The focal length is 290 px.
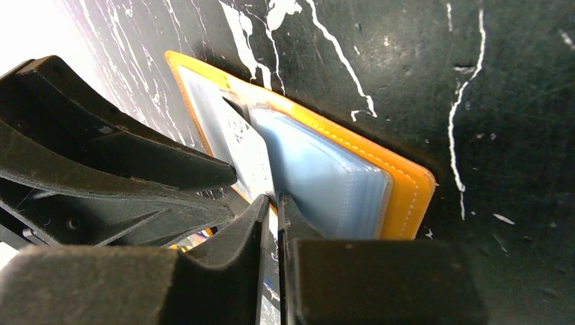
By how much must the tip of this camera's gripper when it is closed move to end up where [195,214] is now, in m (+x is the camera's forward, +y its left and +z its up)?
(0.013, 0.043, -0.009)

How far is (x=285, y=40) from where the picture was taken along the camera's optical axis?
0.10m

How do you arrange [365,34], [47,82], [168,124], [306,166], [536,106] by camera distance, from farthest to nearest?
[168,124], [47,82], [306,166], [365,34], [536,106]

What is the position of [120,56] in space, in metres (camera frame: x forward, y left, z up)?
(0.310, 0.179, 0.116)

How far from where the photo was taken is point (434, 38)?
65 millimetres

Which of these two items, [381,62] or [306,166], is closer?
[381,62]

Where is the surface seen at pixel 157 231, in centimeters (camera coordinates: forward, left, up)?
(16.5, 7.4, -3.8)

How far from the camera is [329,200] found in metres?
0.12

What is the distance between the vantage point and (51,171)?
125mm

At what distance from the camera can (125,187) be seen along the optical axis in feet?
0.47

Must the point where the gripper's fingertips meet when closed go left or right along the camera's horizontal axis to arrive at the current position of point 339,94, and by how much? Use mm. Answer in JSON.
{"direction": "right", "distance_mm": 25}

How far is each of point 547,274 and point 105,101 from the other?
20.7 cm

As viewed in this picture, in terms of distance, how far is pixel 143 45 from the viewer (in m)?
0.23

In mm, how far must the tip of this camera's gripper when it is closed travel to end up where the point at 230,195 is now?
117

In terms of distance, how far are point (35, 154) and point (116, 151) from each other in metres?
0.05

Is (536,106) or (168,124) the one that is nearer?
(536,106)

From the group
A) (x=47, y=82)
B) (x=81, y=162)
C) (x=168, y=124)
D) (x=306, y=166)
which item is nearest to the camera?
(x=306, y=166)

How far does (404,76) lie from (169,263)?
6.9 centimetres

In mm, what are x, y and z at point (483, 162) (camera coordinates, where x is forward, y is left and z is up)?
(71, -47, 1)

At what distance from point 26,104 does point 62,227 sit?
0.07 m

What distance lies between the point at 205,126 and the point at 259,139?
0.07 metres

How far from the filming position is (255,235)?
0.312 ft

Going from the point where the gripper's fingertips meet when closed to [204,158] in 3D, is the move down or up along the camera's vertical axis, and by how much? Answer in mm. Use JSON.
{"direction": "up", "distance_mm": 22}

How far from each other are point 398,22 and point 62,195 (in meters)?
0.16

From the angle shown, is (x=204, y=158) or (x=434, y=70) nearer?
(x=434, y=70)

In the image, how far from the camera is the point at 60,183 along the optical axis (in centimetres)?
12.4

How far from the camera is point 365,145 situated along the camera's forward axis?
0.10 m
